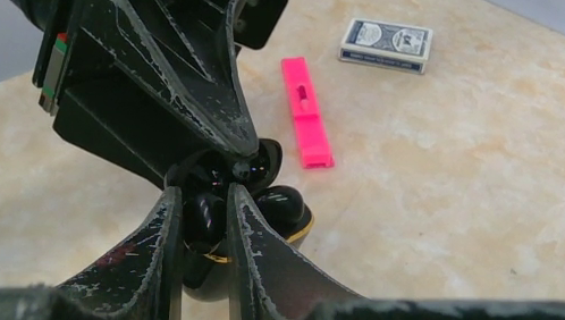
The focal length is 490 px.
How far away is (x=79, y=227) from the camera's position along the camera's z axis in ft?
1.241

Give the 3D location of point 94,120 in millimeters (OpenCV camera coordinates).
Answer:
(-73, -15, 183)

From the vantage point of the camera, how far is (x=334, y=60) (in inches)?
21.44

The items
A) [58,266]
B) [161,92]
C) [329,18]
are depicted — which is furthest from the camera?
[329,18]

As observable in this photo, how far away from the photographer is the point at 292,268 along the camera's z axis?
8.9 cm

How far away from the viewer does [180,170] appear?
162 mm

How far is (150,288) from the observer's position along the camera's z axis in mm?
76

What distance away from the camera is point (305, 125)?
452 millimetres

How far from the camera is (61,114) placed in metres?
0.190

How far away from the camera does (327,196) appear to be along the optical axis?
0.409 m

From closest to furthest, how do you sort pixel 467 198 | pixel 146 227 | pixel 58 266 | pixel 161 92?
1. pixel 146 227
2. pixel 161 92
3. pixel 58 266
4. pixel 467 198

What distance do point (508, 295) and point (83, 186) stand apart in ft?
1.092

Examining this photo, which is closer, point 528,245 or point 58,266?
point 58,266

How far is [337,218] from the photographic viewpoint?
0.393 metres

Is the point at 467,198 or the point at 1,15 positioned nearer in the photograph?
the point at 467,198

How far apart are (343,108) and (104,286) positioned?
426 millimetres

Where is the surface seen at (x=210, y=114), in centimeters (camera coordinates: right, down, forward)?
(-2.5, -1.6, 16.3)

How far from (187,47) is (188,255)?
78 millimetres

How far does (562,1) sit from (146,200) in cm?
52.3

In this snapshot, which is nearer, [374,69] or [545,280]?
[545,280]

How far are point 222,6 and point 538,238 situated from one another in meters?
0.299

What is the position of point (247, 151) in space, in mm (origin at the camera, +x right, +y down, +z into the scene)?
(-12, -3, 162)

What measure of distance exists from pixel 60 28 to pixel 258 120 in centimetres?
29.7
